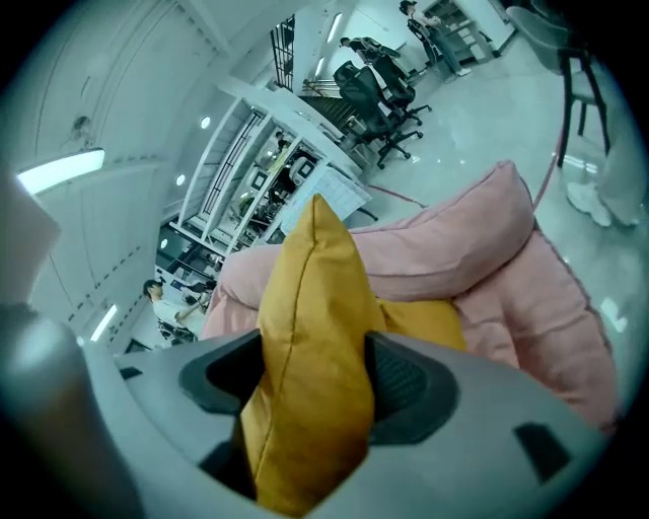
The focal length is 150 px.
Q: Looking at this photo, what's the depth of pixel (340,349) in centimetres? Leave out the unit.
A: 7.4
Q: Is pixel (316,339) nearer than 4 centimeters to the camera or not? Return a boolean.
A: False
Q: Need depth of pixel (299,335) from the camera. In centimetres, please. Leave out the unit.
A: 7.6
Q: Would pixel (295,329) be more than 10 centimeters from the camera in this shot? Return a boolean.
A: False
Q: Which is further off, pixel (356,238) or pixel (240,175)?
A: pixel (240,175)
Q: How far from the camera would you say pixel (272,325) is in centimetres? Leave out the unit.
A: 8.3
